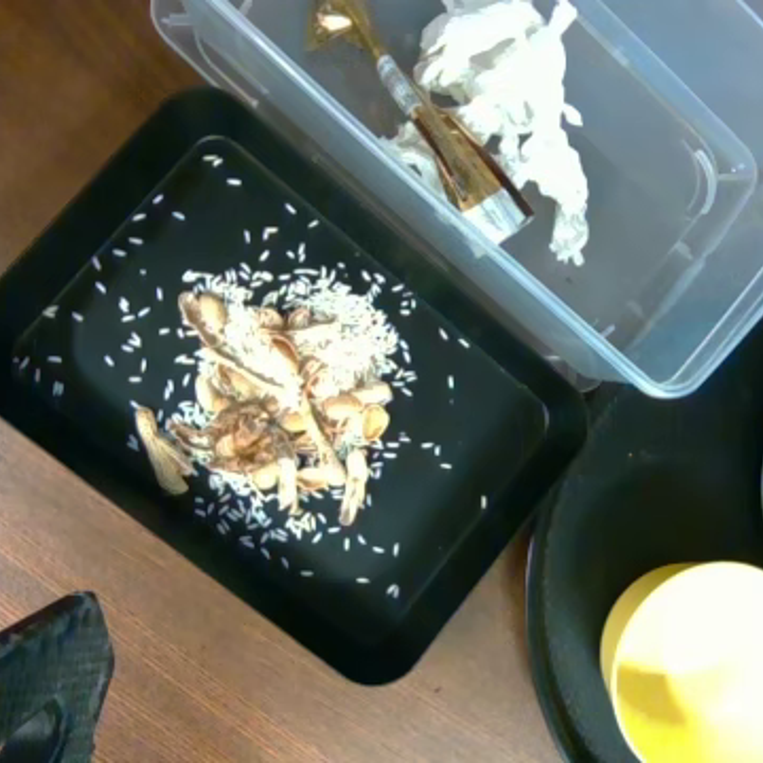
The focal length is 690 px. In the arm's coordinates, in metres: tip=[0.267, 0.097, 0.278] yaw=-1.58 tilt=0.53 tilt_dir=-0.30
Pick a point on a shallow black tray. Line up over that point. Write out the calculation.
Shallow black tray: pixel (24, 340)
Going straight down, the gripper lands at: (360, 470)
Gap right in the image ≈ -0.173 m
Gap up in the image ≈ 0.065 m
Image right, in the arm's axes = (cos(yaw), sin(yaw)) = (cos(-1.58), sin(-1.58)) = (-0.009, -1.000)
Image up, in the arm's axes = (-sin(yaw), cos(yaw)) = (1.000, -0.009)
Move = gap right × image right + gap up × image up = -0.173 × (-0.009, -1.000) + 0.065 × (1.000, -0.009) = (0.067, 0.172) m
New position = tip + move = (0.267, 0.097) + (0.067, 0.172) = (0.334, 0.269) m
Distance to move = √(0.067² + 0.172²) = 0.185 m
Lined up before the move (within 0.02 m)? 0.185 ≥ 0.02, so no
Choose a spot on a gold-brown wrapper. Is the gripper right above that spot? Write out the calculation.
Gold-brown wrapper: pixel (452, 155)
Going straight down, the gripper lands at: (360, 470)
Gap right in the image ≈ 0.041 m
Gap up in the image ≈ 0.160 m
Image right, in the arm's axes = (cos(yaw), sin(yaw)) = (cos(-1.58), sin(-1.58)) = (-0.009, -1.000)
Image up, in the arm's axes = (-sin(yaw), cos(yaw)) = (1.000, -0.009)
Move = gap right × image right + gap up × image up = 0.041 × (-0.009, -1.000) + 0.160 × (1.000, -0.009) = (0.160, -0.042) m
New position = tip + move = (0.267, 0.097) + (0.160, -0.042) = (0.427, 0.055) m
Distance to move = √(0.160² + (-0.042)²) = 0.165 m
Lined up (within 0.02 m)? 0.165 ≥ 0.02, so no
